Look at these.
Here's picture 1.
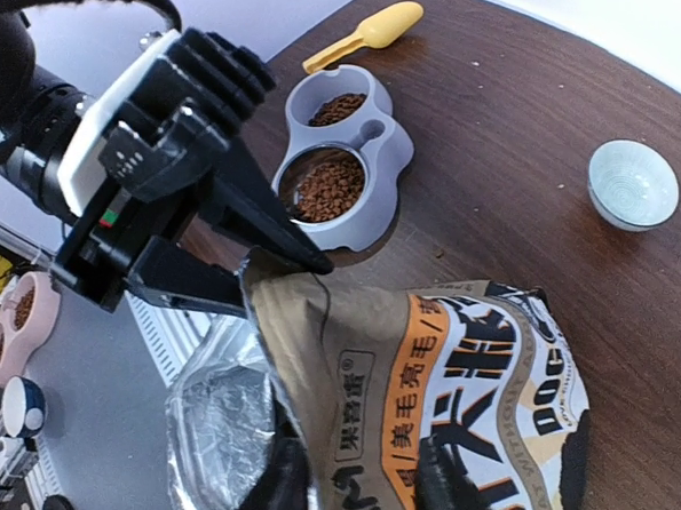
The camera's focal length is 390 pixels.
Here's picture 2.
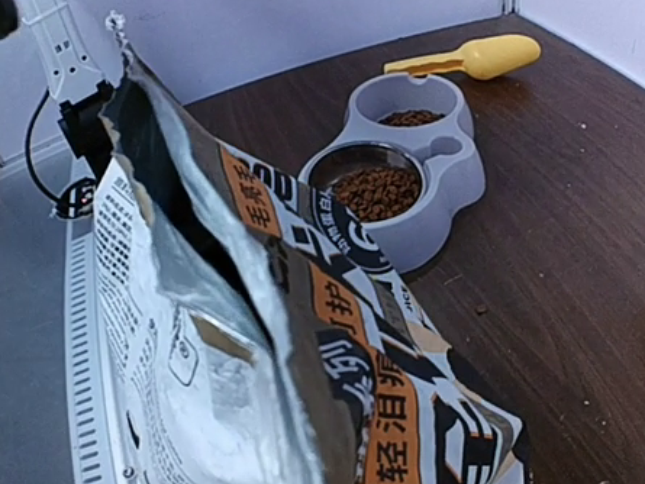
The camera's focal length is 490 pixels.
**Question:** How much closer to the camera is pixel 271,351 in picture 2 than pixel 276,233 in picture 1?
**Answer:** 3.1 in.

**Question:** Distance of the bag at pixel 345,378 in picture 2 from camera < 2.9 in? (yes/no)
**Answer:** No.

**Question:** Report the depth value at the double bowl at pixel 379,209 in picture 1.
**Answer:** Roughly 17.7 in.

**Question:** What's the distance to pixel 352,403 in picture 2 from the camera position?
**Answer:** Roughly 3.9 in.

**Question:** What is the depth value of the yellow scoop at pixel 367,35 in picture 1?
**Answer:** Roughly 22.8 in.

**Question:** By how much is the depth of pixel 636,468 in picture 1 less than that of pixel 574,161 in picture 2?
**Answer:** 9.9 in.

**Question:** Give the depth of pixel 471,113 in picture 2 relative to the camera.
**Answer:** Roughly 24.0 in.

